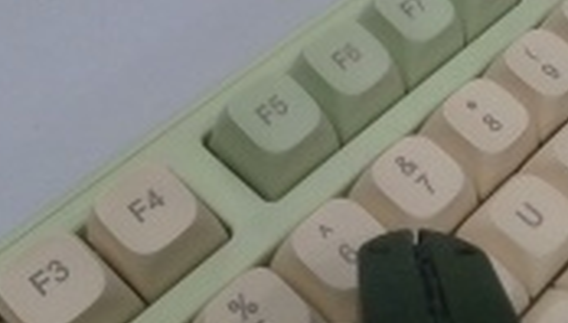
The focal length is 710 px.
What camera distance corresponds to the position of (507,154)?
128 millimetres

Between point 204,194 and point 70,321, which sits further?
point 204,194

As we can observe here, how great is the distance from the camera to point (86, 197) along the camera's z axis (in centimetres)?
12.2

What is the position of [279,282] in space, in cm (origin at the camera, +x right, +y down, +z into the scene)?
(-0.1, 1.9, 11.2)

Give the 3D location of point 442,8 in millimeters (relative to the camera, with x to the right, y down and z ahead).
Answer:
(32, -31, 145)

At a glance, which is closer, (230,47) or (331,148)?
(331,148)

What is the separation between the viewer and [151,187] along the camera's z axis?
0.397 ft

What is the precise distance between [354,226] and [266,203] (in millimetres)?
19

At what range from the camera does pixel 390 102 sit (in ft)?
0.460

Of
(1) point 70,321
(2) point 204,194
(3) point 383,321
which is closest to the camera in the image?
(3) point 383,321

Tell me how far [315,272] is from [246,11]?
0.361 ft

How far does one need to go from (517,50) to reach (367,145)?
36 millimetres

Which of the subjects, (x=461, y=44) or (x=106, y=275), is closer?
(x=106, y=275)

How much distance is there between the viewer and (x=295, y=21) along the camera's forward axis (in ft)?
0.662

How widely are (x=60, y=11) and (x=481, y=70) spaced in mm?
123

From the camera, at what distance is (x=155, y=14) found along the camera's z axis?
20.6 centimetres

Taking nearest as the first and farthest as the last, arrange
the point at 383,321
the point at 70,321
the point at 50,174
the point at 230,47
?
the point at 383,321, the point at 70,321, the point at 50,174, the point at 230,47

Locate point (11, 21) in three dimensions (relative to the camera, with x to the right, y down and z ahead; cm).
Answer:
(-7.5, -3.8, 20.9)

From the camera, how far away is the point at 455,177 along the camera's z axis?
124mm

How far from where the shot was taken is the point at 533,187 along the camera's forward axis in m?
0.124

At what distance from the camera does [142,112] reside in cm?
18.4

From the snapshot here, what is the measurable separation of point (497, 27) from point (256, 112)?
0.059 m
